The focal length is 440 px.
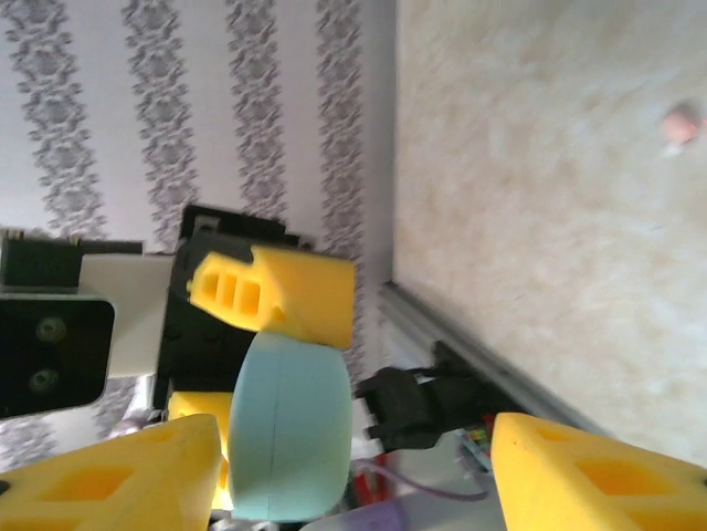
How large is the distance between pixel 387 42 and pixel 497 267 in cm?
44.2

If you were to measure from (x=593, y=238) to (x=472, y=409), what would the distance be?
253mm

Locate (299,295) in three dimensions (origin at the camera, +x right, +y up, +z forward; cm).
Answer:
(-1.5, -0.7, 12.0)

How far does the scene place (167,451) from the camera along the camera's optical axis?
0.073 m

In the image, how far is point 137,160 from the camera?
631mm

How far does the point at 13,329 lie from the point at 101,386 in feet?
0.116

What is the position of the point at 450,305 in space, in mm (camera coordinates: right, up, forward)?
(129, -48, 584)

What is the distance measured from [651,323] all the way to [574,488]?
0.313 meters

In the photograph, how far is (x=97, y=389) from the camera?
0.156 m

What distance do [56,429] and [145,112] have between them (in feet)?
1.733

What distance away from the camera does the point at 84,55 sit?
0.575 m

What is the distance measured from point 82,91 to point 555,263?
631 millimetres

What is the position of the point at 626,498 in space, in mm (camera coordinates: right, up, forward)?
(37, -31, 59)

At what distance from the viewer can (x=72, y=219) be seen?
623mm

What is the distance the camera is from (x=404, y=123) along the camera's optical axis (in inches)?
25.46

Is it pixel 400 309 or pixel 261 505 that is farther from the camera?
pixel 400 309

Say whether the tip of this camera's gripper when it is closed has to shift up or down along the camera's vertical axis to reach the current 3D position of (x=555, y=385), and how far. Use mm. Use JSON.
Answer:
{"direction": "down", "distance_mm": 75}

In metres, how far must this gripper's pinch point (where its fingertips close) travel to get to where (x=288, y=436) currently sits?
0.015

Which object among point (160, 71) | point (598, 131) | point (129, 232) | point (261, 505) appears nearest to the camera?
point (261, 505)

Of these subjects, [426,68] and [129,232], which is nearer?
[426,68]

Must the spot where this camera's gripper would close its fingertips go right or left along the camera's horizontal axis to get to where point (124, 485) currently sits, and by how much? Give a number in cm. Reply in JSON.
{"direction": "left", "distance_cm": 3.4}

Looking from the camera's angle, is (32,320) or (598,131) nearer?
(32,320)

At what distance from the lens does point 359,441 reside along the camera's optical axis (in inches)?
18.30

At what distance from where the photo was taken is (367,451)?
47.0 cm

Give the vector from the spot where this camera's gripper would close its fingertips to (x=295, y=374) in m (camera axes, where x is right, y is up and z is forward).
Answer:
(-0.014, 0.012, 0.005)

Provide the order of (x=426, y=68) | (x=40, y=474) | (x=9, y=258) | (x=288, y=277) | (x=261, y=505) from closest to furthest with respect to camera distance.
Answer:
(x=40, y=474)
(x=261, y=505)
(x=288, y=277)
(x=9, y=258)
(x=426, y=68)

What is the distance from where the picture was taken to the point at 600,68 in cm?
32.8
